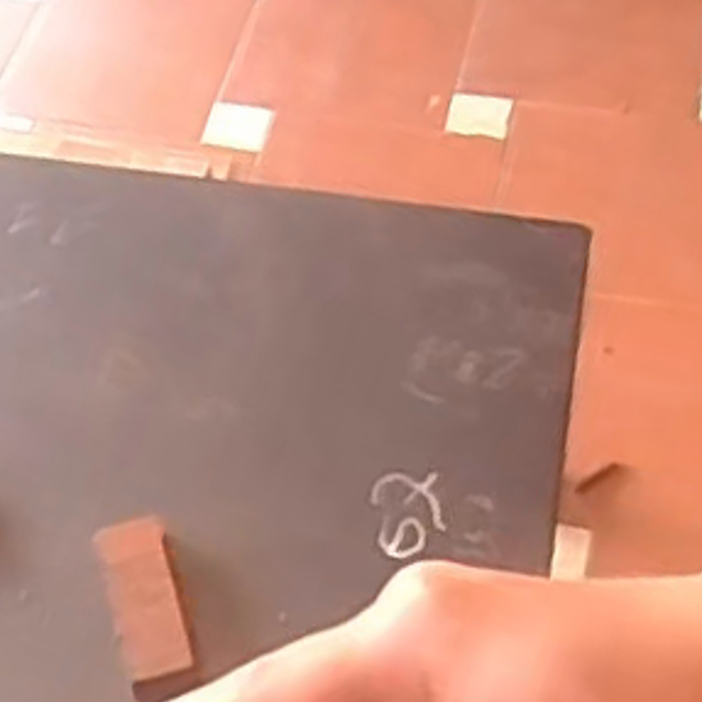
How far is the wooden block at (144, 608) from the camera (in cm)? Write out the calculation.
Opposite edges: (124, 520), (167, 693)
True span ≈ 5.5 cm
Span in the image = sqrt((167 - 124)^2 + (693 - 520)^2) = 178 px
Focal length ≈ 1400 px
Distance = focal length * true span / span in the image = 1400 * 5.5 / 178 = 43.3 cm
